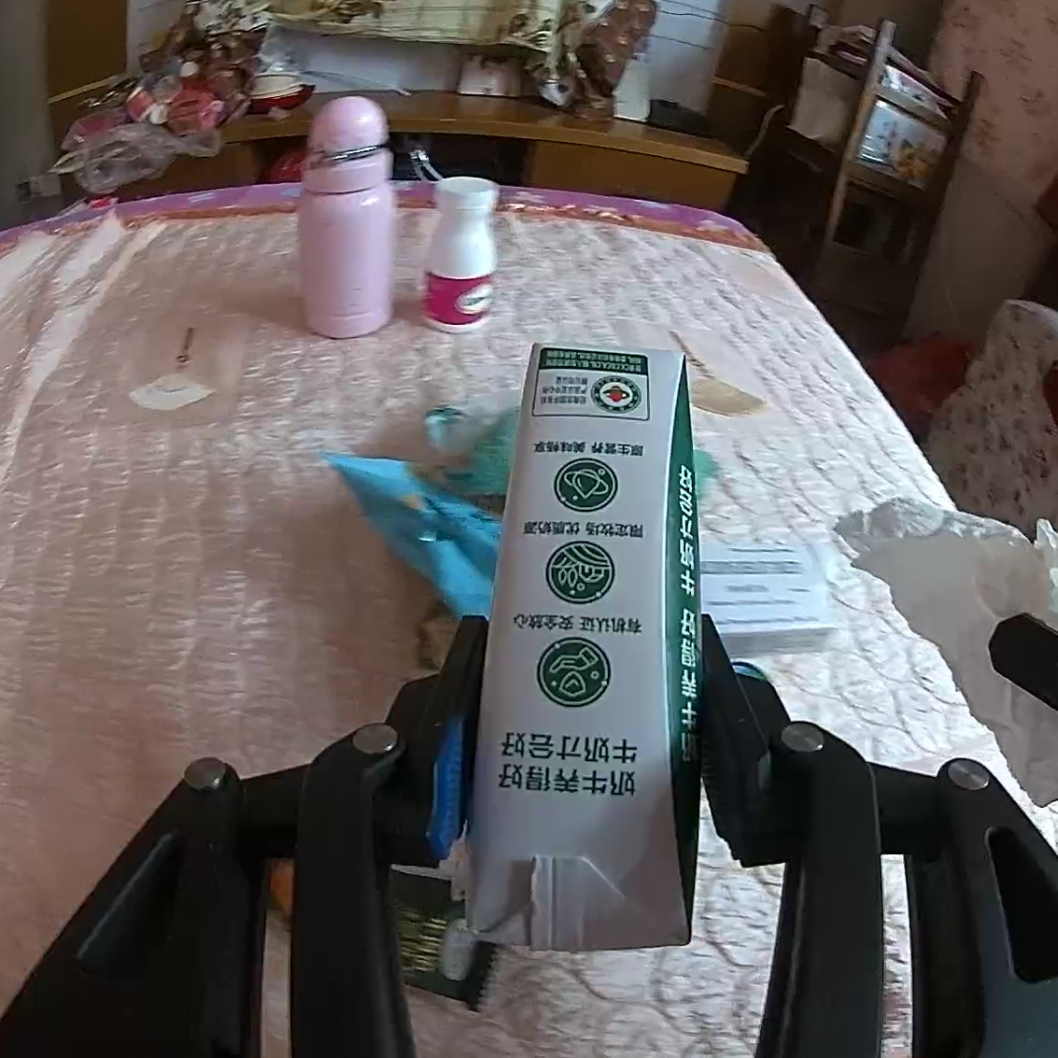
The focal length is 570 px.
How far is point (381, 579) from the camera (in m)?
0.253
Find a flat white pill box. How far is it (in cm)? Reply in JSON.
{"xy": [768, 592], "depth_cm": 22.9}
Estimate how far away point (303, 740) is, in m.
0.194
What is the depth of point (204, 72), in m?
0.873
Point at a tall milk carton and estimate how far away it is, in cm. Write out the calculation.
Pixel: (596, 592)
Endpoints: (487, 645), (697, 653)
Apparent size = √((697 - 487)² + (653 - 645)²) = 210 px
Actual size ≈ 3.4 cm
Distance from the camera = focal length · actual size / apparent size = 570 · 3.4 / 210 = 9.2 cm
